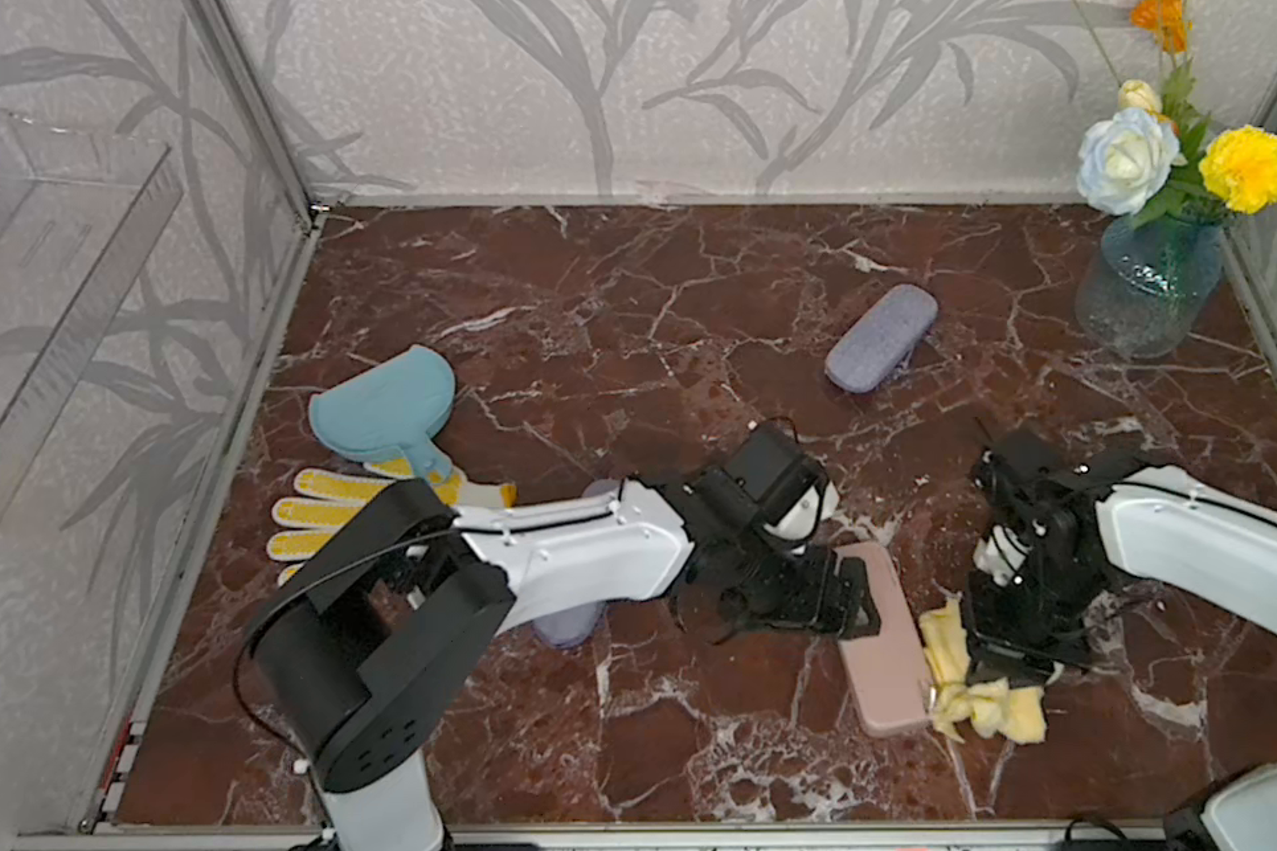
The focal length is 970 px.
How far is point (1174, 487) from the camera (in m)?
0.62
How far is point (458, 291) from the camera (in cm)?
115.0
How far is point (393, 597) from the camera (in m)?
0.52
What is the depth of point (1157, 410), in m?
1.04
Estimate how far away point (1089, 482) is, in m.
0.66
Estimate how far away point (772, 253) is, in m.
1.19
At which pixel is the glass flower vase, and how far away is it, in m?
(1146, 281), 1.009 m
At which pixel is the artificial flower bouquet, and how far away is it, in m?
(1194, 181), 0.862 m
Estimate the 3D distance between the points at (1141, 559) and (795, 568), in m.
0.27
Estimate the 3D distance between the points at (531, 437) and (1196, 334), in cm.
74.6
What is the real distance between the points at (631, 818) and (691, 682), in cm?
11.7
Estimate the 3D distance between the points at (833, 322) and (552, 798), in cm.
56.2
